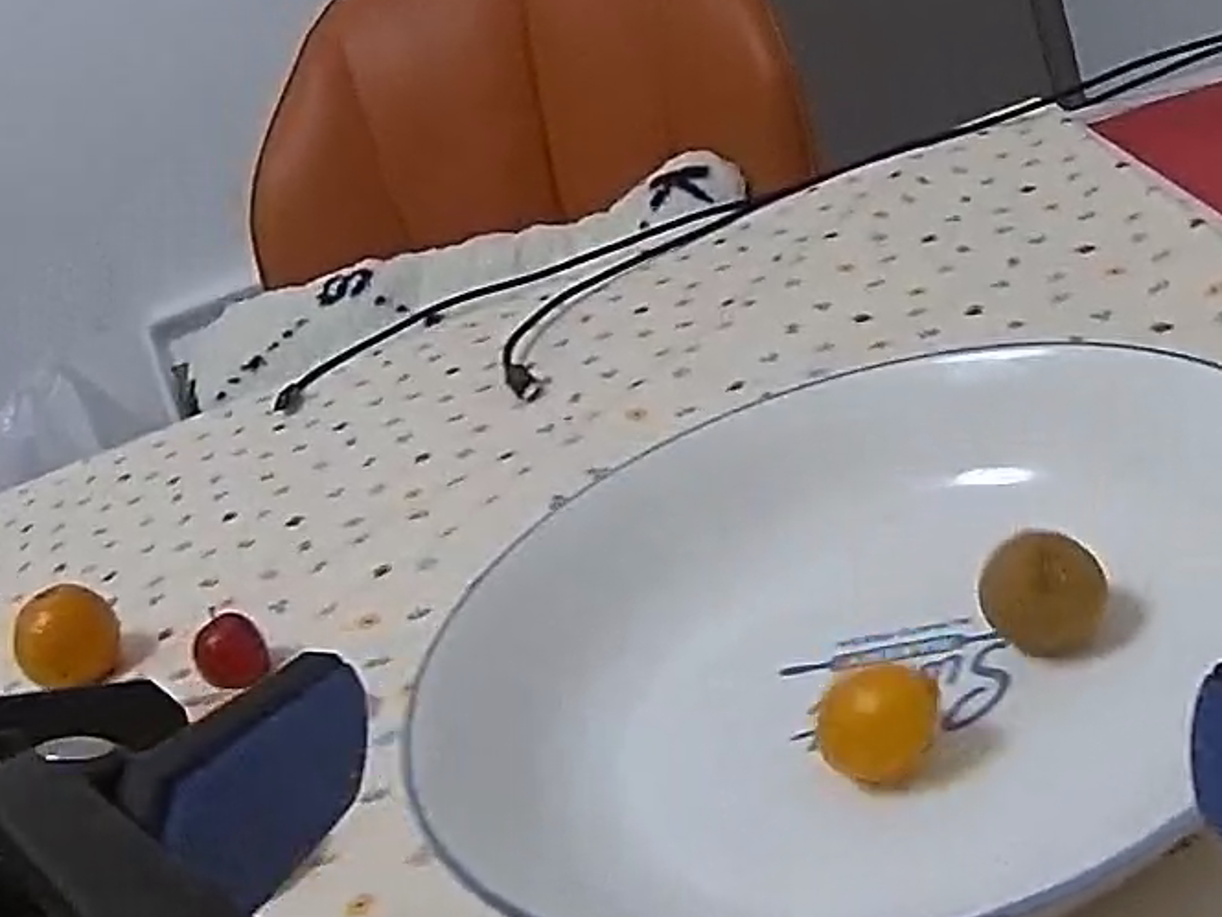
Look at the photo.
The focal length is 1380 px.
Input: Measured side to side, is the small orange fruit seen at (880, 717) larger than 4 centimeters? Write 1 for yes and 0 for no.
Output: 0
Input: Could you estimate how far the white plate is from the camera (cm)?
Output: approximately 30.3 centimeters
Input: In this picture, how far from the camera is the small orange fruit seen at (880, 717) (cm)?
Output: approximately 27.0 centimeters
